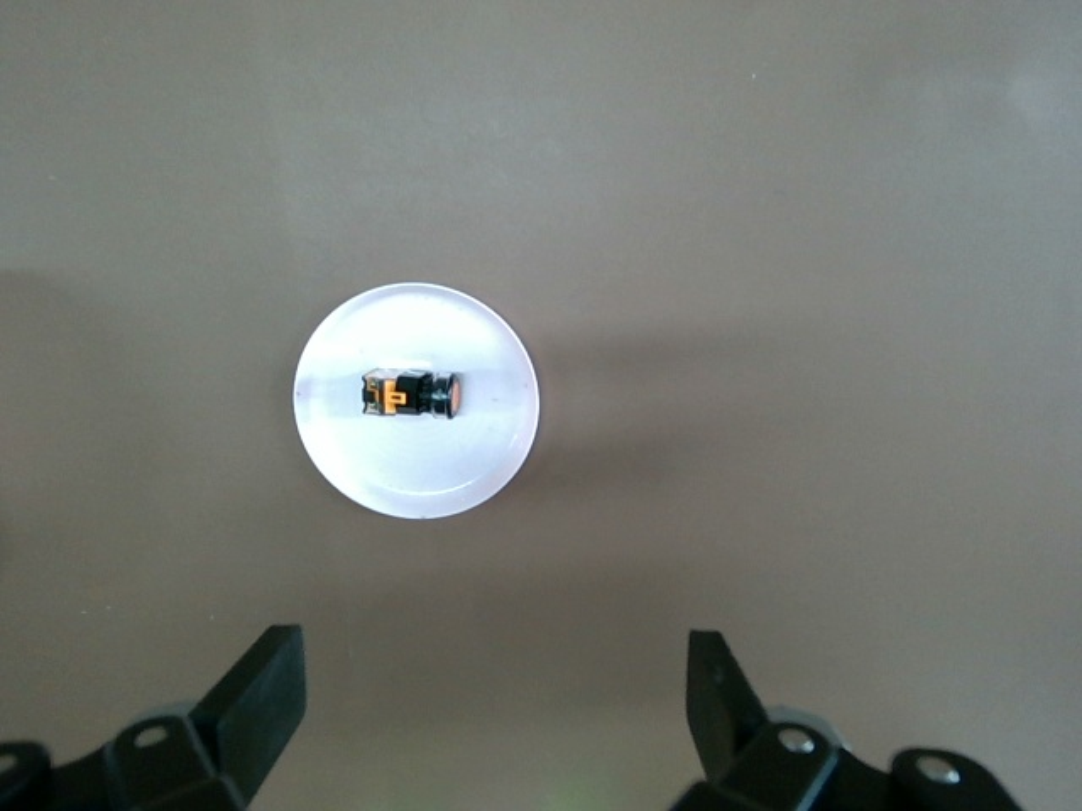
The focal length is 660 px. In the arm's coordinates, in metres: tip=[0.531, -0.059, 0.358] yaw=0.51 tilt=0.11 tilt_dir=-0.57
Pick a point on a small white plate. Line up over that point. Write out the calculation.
Small white plate: pixel (408, 465)
Spot straight below the gripper: (501, 387)
Gap right in the picture ≈ -0.077 m
Gap up in the picture ≈ -0.061 m
Picture right, in the arm's axes = (cos(yaw), sin(yaw)) = (cos(0.51), sin(0.51)) = (0.873, 0.488)
Picture up, in the arm's axes = (-sin(yaw), cos(yaw)) = (-0.488, 0.873)
Move = gap right × picture right + gap up × picture up = -0.077 × (0.873, 0.488) + (-0.061) × (-0.488, 0.873) = (-0.037, -0.091) m
Target = tip + move = (0.531, -0.059) + (-0.037, -0.091) = (0.494, -0.150) m
Distance to move = √((-0.037)² + (-0.091)²) = 0.098 m
Already lined up (within 0.02 m)? 0.098 ≥ 0.02, so no
